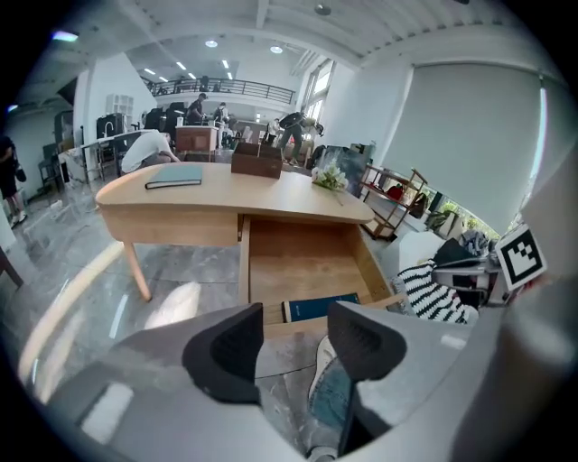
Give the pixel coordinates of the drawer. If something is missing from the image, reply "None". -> (x=302, y=263)
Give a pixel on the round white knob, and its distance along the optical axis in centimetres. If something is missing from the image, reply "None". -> None
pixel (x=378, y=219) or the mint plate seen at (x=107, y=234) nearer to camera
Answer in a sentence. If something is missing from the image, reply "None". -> None
